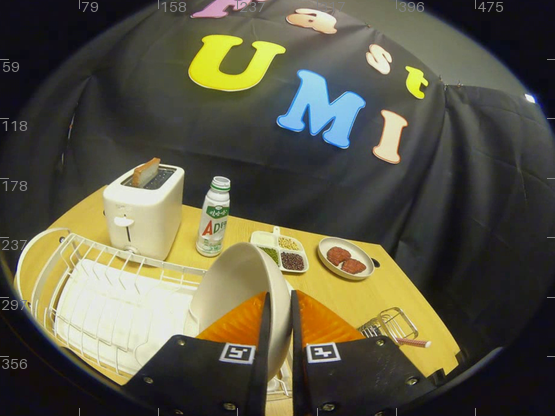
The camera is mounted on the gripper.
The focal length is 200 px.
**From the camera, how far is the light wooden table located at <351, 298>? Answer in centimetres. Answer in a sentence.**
In this image, the depth of the light wooden table located at <351, 298> is roughly 40.1 centimeters.

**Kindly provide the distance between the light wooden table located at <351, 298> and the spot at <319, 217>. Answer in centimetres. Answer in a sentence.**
Going straight from the light wooden table located at <351, 298> to the spot at <319, 217> covers 48.7 centimeters.

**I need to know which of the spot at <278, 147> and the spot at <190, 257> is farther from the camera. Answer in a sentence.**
Comparing the spot at <190, 257> and the spot at <278, 147>, the more distant object is the spot at <278, 147>.

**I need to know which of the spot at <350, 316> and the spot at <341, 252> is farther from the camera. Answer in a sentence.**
Of the spot at <350, 316> and the spot at <341, 252>, the one sitting further away is the spot at <341, 252>.

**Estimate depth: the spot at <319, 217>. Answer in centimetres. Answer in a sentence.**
Seen from the camera, the spot at <319, 217> lies at a depth of 84.5 centimeters.

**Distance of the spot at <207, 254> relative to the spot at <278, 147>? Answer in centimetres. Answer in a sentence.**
From the spot at <278, 147> to the spot at <207, 254> it is 50.0 centimeters.

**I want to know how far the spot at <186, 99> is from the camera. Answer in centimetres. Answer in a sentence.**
The photo places the spot at <186, 99> at a depth of 52.2 centimeters.

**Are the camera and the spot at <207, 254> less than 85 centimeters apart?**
Yes.

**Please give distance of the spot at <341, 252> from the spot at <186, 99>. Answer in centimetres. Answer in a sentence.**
Measured in 3D, the distance from the spot at <341, 252> to the spot at <186, 99> is 78.0 centimeters.

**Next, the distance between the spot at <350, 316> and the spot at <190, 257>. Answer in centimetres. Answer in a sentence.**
The estimated distance from the spot at <190, 257> to the spot at <350, 316> is 37.1 centimeters.

